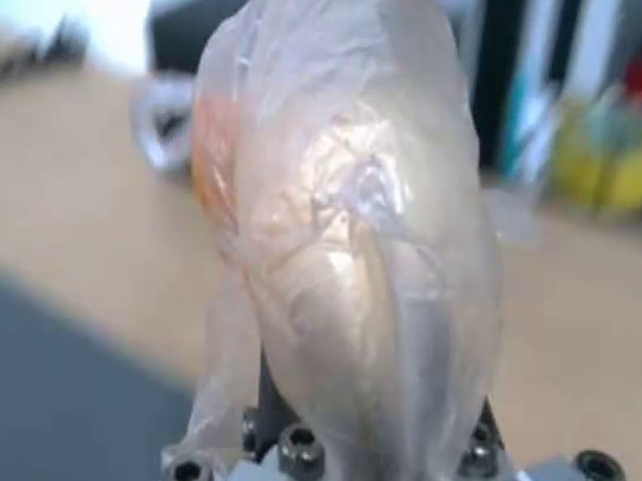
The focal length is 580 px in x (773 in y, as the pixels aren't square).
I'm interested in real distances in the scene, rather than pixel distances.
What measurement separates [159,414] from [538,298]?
0.753 feet

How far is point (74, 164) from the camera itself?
46.4cm

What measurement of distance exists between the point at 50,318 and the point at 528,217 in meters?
0.325

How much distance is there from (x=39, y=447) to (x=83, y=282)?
0.108 m

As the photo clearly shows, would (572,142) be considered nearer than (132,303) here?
No

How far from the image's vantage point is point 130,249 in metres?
0.383

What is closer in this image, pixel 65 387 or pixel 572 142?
pixel 65 387

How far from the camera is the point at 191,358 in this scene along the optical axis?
31.0 centimetres

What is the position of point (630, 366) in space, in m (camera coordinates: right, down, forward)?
(0.169, 0.052, 0.316)

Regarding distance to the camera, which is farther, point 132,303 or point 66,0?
point 66,0

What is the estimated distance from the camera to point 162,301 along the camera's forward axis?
34.5 centimetres

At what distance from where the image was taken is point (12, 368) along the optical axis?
0.300 meters

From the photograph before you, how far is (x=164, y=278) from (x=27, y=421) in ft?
0.357

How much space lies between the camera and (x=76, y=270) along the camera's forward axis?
36.4 centimetres

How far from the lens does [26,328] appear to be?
0.323 metres

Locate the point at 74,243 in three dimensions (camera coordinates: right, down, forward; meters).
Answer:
(-0.167, 0.002, 0.386)

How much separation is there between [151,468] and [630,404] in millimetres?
241

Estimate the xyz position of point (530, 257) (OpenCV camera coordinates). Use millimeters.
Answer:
(138, 9, 387)

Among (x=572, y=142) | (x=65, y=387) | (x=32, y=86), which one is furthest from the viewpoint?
(x=572, y=142)

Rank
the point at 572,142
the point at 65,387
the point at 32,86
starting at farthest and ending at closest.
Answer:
the point at 572,142, the point at 32,86, the point at 65,387

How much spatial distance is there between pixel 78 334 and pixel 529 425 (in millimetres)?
246

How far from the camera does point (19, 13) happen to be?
2.288 ft

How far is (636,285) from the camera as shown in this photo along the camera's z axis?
0.368 m
